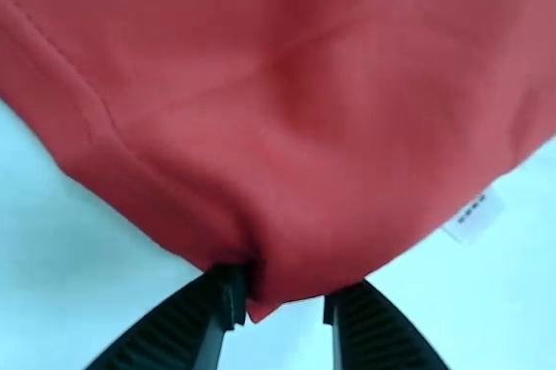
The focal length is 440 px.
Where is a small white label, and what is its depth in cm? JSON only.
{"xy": [469, 216], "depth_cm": 13.0}
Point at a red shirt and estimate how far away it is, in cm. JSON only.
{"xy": [279, 126], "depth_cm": 12.3}
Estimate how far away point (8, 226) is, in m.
0.125
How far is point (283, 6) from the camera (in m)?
0.113
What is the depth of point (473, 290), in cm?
14.3
